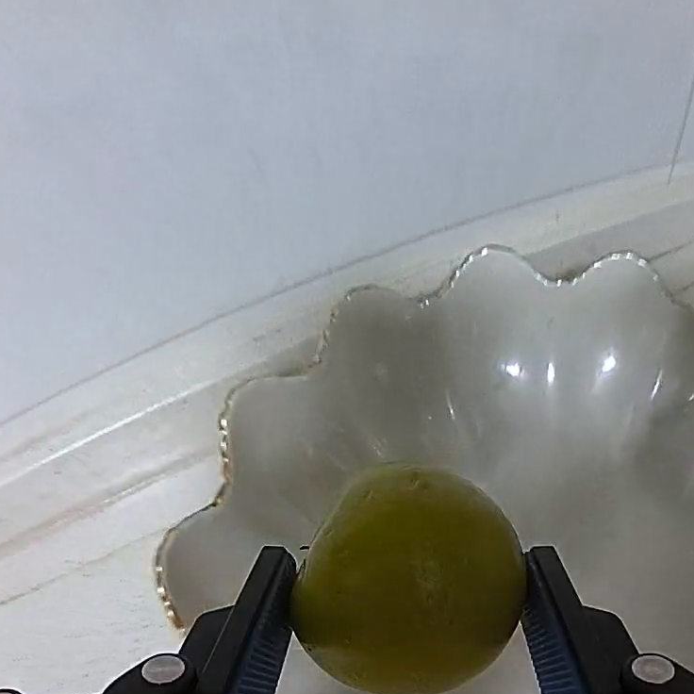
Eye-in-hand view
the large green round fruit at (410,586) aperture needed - 3.8 cm
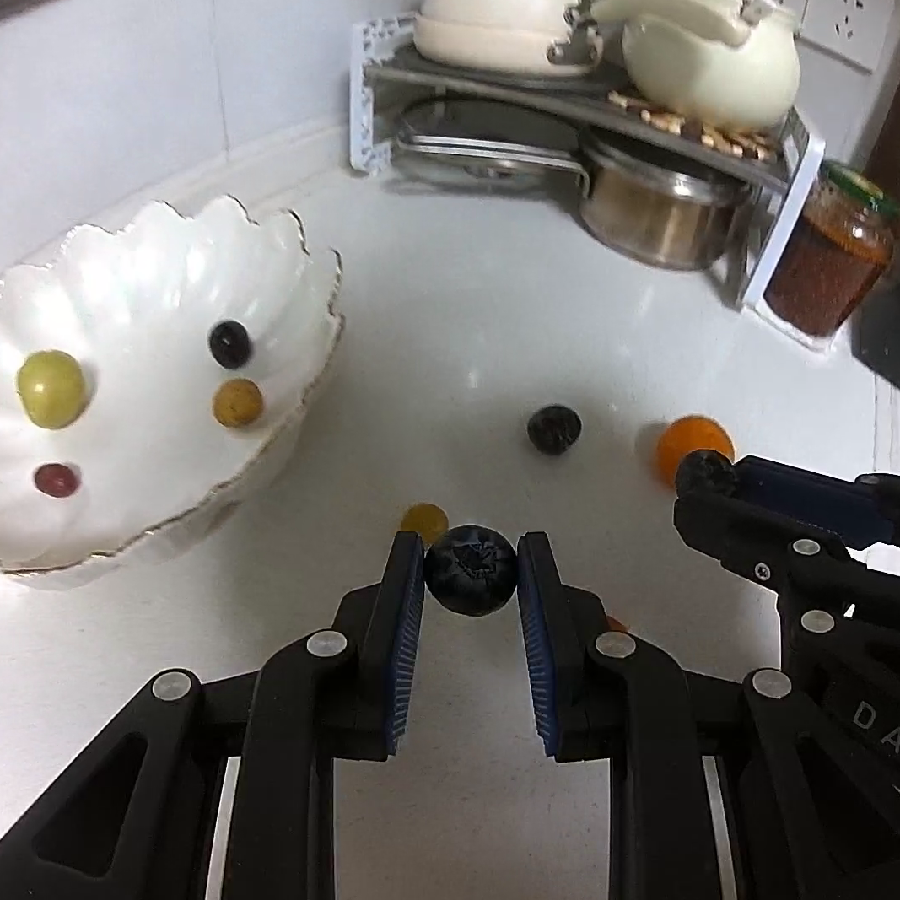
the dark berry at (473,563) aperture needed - 2.2 cm
